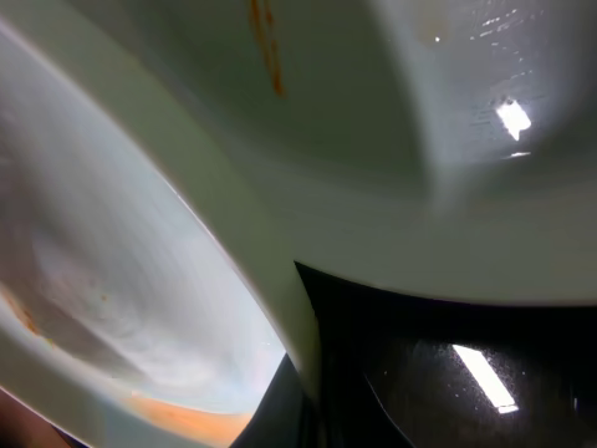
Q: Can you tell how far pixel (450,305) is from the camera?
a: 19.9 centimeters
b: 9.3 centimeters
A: b
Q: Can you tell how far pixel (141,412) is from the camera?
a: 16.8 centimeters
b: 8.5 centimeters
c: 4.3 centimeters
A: a
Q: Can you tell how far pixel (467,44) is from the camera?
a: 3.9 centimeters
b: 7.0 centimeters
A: b
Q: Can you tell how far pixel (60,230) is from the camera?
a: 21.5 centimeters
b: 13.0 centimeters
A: b
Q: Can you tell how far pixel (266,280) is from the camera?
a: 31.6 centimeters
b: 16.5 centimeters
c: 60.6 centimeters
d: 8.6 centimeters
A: d
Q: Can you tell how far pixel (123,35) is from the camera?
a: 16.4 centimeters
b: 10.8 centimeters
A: b
